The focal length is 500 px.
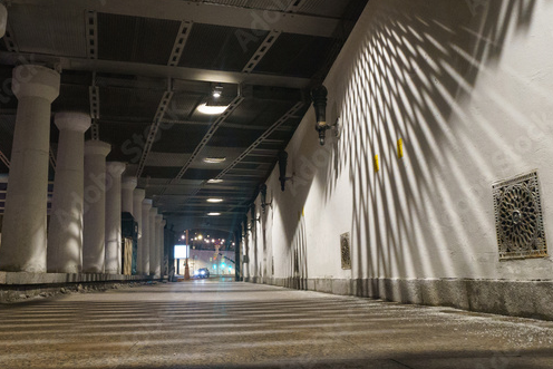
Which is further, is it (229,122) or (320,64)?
(229,122)

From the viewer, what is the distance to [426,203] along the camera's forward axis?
224 inches

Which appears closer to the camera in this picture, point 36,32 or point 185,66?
point 36,32

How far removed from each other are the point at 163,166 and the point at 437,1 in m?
16.5

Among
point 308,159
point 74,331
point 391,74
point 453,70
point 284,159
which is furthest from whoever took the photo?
point 284,159

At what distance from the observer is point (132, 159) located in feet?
63.6

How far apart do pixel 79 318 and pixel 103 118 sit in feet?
34.6

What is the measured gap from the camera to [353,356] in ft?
7.33

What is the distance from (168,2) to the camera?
7.89m

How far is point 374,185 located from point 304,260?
5542 millimetres

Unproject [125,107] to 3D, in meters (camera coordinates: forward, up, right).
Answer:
(12.98, 2.06, -4.06)

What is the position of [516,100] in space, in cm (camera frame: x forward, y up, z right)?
(412, 66, 184)

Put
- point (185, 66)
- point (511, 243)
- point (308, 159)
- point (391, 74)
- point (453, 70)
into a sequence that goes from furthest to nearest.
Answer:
1. point (308, 159)
2. point (185, 66)
3. point (391, 74)
4. point (453, 70)
5. point (511, 243)

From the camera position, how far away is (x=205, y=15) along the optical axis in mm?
8323

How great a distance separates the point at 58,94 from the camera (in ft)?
36.3

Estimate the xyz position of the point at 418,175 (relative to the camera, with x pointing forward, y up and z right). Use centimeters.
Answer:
(585, 11, 156)

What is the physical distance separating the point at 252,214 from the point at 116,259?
8697mm

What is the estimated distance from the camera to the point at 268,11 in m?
8.38

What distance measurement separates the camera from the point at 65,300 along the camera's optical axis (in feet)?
28.2

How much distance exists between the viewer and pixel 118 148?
58.6 ft

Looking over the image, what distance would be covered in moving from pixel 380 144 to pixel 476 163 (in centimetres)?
236

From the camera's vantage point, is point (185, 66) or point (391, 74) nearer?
point (391, 74)

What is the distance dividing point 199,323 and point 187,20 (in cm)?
610
